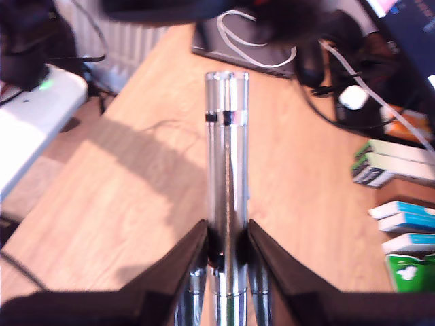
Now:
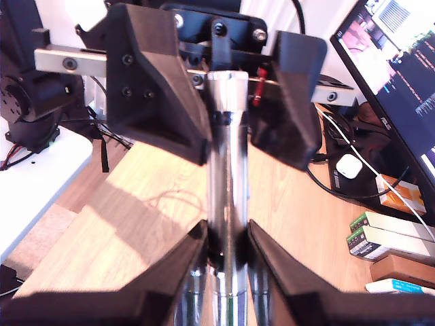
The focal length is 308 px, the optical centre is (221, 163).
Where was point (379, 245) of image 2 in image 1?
[384, 170]
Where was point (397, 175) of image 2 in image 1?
[403, 104]
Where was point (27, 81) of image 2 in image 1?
[7, 5]
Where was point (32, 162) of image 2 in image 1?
[25, 100]
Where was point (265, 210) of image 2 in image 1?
[267, 143]
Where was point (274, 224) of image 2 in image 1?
[277, 156]
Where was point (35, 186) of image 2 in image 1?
[29, 124]
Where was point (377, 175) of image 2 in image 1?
[382, 105]
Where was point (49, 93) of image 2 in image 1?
[31, 19]
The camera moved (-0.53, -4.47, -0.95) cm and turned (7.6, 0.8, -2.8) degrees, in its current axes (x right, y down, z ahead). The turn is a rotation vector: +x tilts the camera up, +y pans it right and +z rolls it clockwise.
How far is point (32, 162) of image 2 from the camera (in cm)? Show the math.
Match in image 1: (25, 100)
Lens distortion: small
Corrected for the turn = (25, 100) rotated by (-7.6, -0.8, 2.8) degrees = (25, 132)
Shift in y = 132 − 162 = -30 px
Pixels from centre = 132 − 163 = -31 px
Depth = (focal length × move down − pixels from centre × move ahead) / shift = (308 × (-4.47) − (-31) × (-0.95)) / (-30) = (-1376.76 − 29.45) / (-30) = -1406.21 / (-30) = 46.9 cm
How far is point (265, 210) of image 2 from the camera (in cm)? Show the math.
Match in image 1: (267, 143)
Lens distortion: small
Corrected for the turn = (267, 143) rotated by (-7.6, -0.8, 2.8) degrees = (263, 186)
Shift in y = 186 − 210 = -24 px
Pixels from centre = 186 − 163 = 23 px
Depth = (focal length × move down − pixels from centre × move ahead) / shift = (308 × (-4.47) − 23 × (-0.95)) / (-24) = (-1376.76 − (-21.85)) / (-24) = -1354.91 / (-24) = 56.5 cm
